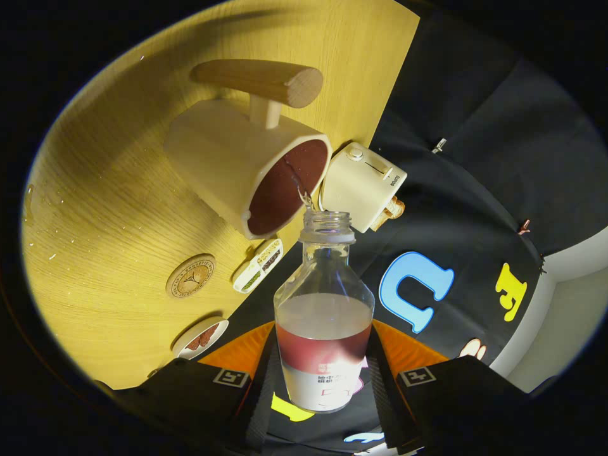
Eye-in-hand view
(1) Is the dark emblem at (190, 277) in front of the knob at (355, 154), as seen from the camera? Reply YES or NO.
Solution: YES.
(2) how far apart the dark emblem at (190, 277) and the point at (329, 294)
In cm, please.
Solution: Roughly 22.7 centimeters.
(3) quick q: the point at (468, 265) under 40 centimeters from the cam? Reply YES or NO.
Solution: NO.
